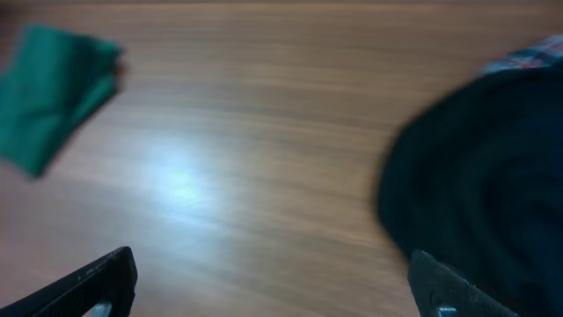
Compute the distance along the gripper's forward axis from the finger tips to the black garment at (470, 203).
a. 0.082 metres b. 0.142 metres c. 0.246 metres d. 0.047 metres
b.
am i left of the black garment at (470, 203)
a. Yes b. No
a.
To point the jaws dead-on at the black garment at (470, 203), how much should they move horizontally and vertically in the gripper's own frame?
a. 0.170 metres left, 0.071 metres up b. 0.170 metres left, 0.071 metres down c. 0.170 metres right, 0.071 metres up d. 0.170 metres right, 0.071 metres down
d.
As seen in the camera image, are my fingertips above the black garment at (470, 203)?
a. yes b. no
b.
